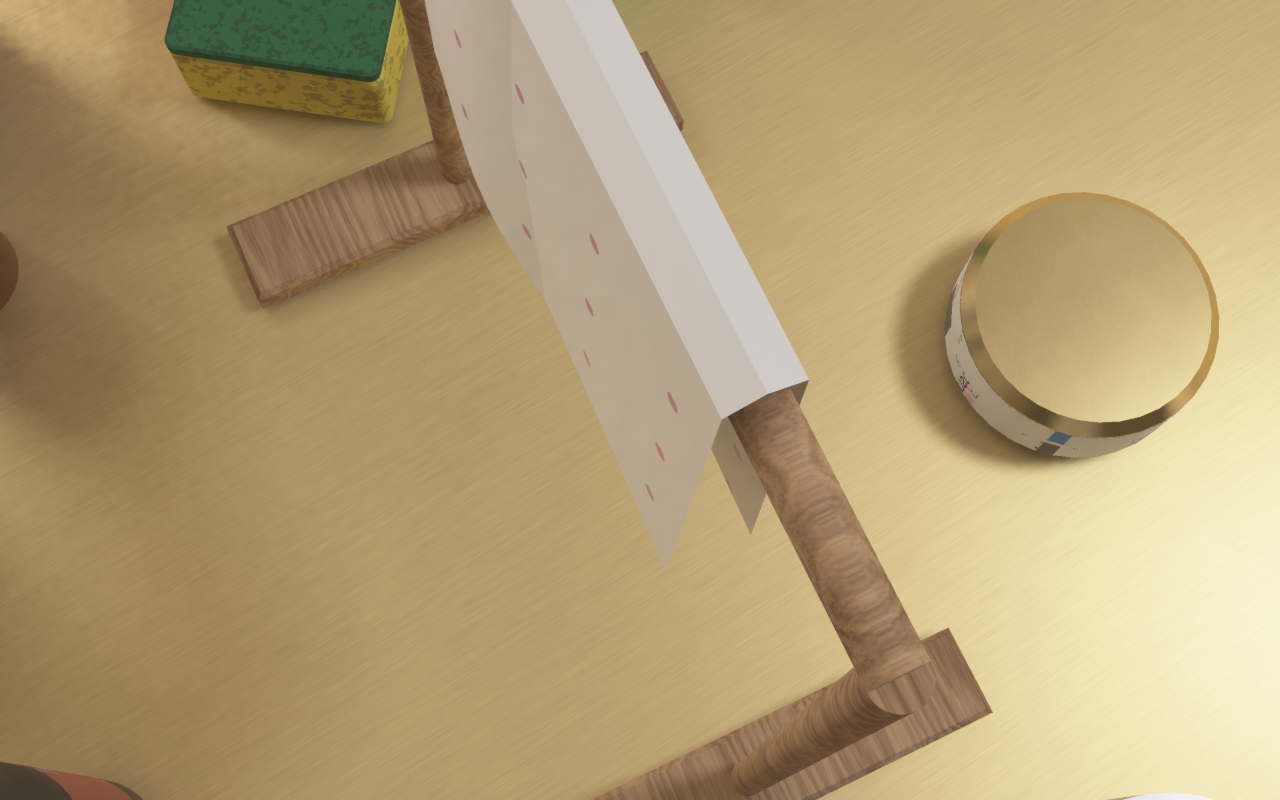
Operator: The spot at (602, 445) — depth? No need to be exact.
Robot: 55cm
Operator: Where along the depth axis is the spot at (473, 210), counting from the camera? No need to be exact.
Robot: 56cm
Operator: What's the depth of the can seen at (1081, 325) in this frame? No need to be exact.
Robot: 53cm
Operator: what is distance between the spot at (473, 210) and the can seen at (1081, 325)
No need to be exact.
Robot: 21cm
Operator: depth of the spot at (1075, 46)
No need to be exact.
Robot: 60cm
